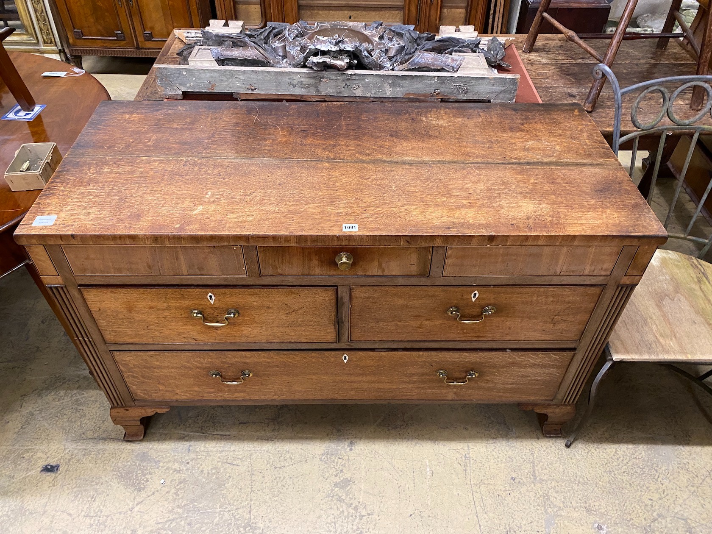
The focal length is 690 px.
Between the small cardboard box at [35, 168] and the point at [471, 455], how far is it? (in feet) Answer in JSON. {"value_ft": 4.3}
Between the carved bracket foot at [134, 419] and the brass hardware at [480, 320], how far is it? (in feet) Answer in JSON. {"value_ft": 3.0}
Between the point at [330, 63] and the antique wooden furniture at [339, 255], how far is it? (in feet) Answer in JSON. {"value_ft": 2.2}
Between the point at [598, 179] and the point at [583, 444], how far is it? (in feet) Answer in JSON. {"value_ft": 2.5}
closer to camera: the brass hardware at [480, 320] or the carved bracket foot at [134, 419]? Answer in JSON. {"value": "brass hardware"}
